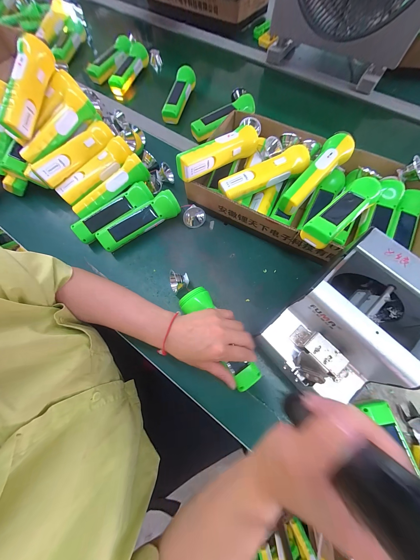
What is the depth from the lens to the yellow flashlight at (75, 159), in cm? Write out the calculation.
Edges: (35, 180), (111, 129)
Real size across the view ≈ 17.9 cm
Size in pixels = sqrt((111 - 35)^2 + (180 - 129)^2) = 92 px
Focal length ≈ 200 px
Distance = focal length * real size / size in pixels = 200 * 17.9 / 92 = 38.9 cm
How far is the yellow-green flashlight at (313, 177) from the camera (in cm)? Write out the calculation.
Edges: (351, 135), (277, 209)
Real size across the view ≈ 18.6 cm
Size in pixels = sqrt((351 - 277)^2 + (209 - 135)^2) = 105 px
Distance = focal length * real size / size in pixels = 200 * 18.6 / 105 = 35.4 cm
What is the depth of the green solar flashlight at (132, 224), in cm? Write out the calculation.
Edges: (101, 246), (176, 199)
Real size across the view ≈ 17.5 cm
Size in pixels = sqrt((176 - 101)^2 + (246 - 199)^2) = 89 px
Distance = focal length * real size / size in pixels = 200 * 17.5 / 89 = 39.3 cm
